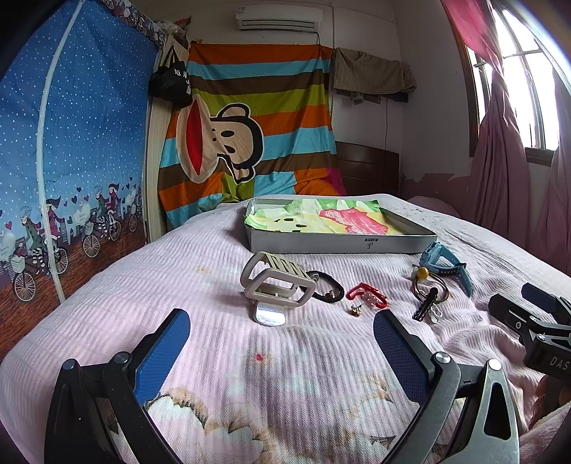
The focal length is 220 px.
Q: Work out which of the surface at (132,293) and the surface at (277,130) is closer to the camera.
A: Looks like the surface at (132,293).
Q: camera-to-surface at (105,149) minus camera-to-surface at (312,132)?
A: Close to -34.4 inches.
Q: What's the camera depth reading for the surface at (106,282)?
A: Around 6.1 inches.
